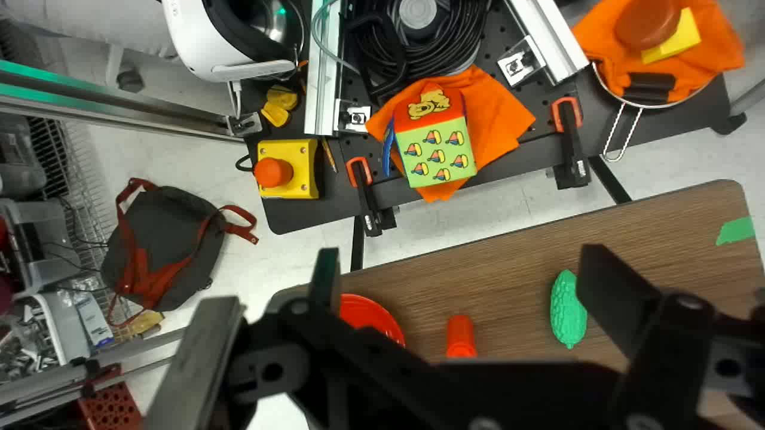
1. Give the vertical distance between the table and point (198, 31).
14.6 cm
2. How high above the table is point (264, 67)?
10.1 cm
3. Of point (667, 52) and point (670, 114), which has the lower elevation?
point (670, 114)
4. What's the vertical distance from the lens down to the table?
59.6 cm
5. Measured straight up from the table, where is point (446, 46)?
2.3 cm
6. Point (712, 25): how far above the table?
2.2 cm
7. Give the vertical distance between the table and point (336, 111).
3.2 cm
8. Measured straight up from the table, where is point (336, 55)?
4.3 cm
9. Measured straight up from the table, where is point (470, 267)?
0.0 cm
